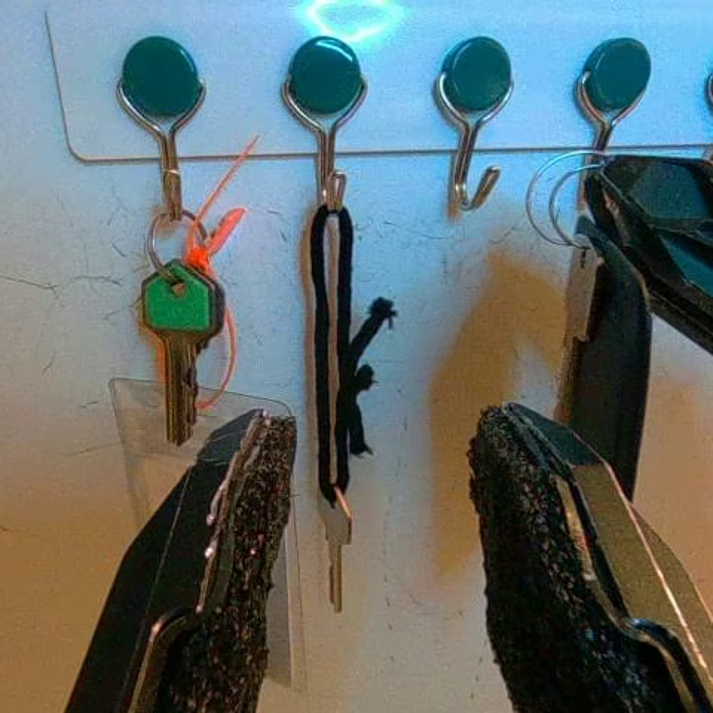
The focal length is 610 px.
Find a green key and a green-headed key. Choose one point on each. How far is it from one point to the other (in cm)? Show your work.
Green key: pixel (158, 75), depth ~ 11.7 cm
Green-headed key: pixel (184, 303), depth ~ 12.7 cm
Difference across the image ~ 4.4 cm
Depth difference = 12.7 - 11.7 = 1.0 cm
Total distance = sqrt(difference across the image**2 + depth difference**2) = sqrt(4.4**2 + 1.0**2) = 4.5 cm
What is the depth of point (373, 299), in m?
0.15
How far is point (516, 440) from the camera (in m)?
0.09
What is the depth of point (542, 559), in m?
0.07
